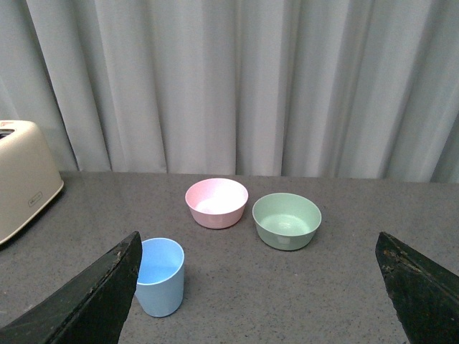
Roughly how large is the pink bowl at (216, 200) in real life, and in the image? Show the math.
Physical size ≈ 11.4 cm
Edge pixels: (186, 203), (245, 203)
Size in the image = 245 − 186 = 59 px
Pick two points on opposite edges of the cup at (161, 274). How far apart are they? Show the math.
Physical size ≈ 10.2 cm
Edge pixels: (155, 317), (166, 239)
Size in the image = √((166 − 155)² + (317 − 239)²) = 79 px
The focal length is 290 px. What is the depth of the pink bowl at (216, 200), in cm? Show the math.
Depth = focal length × physical size / size in the image = 290 × 11.4 / 59 = 56.0 cm
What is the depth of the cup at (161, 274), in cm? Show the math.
Depth = focal length × physical size / size in the image = 290 × 10.2 / 79 = 37.4 cm
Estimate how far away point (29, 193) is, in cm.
53.6
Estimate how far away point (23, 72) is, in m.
0.588
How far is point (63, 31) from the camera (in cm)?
54.0
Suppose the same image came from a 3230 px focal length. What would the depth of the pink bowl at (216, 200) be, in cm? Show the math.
Depth = focal length × physical size / size in the image = 3230 × 11.4 / 59 = 624.1 cm
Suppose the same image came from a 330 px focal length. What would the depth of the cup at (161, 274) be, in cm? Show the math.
Depth = focal length × physical size / size in the image = 330 × 10.2 / 79 = 42.6 cm
